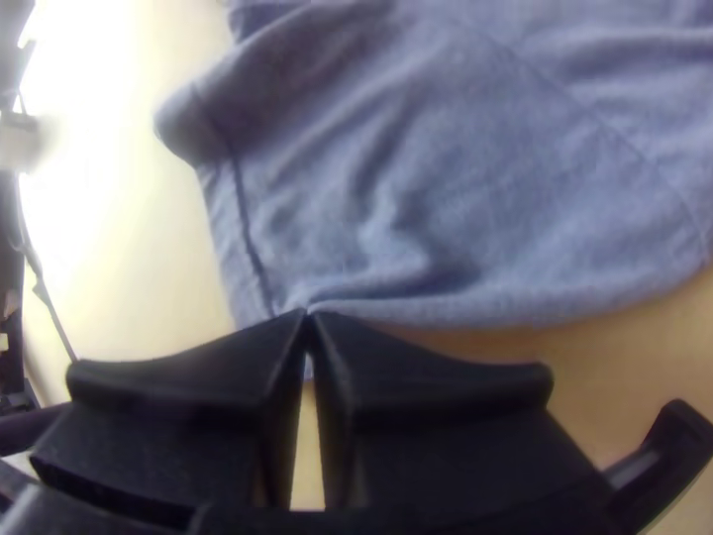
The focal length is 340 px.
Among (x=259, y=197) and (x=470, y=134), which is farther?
(x=259, y=197)

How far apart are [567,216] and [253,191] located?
0.392ft

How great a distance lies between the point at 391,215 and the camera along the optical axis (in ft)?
0.386

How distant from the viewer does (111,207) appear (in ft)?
0.596

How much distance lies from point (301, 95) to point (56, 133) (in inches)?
12.02

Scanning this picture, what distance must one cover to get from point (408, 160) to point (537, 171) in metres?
0.046

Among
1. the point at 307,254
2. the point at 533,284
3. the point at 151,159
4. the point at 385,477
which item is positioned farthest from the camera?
the point at 151,159

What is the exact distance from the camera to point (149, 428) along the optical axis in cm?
3.6

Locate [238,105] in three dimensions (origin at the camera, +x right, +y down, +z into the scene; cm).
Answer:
(-4.6, -6.4, 11.7)

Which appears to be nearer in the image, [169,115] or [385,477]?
[385,477]

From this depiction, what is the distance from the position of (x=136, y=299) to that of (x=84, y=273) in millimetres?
81

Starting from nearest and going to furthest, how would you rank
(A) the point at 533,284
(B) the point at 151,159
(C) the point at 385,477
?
1. (C) the point at 385,477
2. (A) the point at 533,284
3. (B) the point at 151,159

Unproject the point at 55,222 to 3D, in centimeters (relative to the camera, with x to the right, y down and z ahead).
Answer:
(-27.9, -3.3, 22.4)

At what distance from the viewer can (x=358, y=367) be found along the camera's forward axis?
5.6 centimetres

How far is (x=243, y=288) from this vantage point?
136mm

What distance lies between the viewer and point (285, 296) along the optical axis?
12.9 cm

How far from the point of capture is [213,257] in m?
0.150

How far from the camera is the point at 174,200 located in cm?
15.7

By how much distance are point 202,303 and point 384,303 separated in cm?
9.3

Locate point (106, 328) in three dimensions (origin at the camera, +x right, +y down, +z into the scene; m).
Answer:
(-0.177, 0.050, 0.195)

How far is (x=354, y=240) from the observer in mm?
120

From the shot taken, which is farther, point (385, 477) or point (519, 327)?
point (519, 327)

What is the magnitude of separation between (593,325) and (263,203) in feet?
0.437
